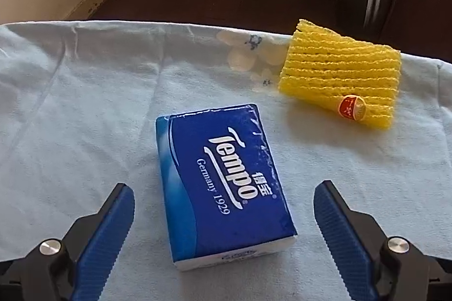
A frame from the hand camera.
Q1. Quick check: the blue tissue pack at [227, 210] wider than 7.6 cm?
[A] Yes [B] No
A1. B

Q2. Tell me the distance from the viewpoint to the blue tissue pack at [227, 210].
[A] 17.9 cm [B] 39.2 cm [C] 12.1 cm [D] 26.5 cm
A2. C

